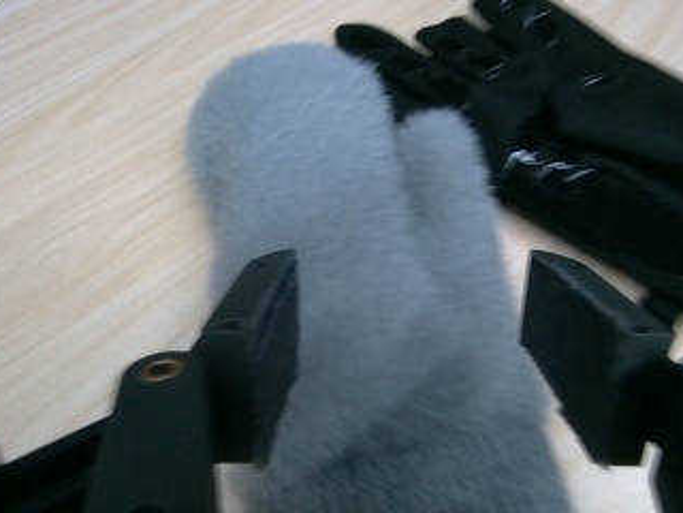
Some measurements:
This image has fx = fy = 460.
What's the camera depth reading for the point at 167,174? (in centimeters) About 19.3 cm
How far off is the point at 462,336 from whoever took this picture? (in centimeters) About 11.0 cm
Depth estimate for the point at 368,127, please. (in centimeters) About 15.0 cm
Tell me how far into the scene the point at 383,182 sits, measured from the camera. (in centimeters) About 13.7 cm
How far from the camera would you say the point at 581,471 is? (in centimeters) About 13.0 cm
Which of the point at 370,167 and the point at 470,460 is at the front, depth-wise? The point at 470,460
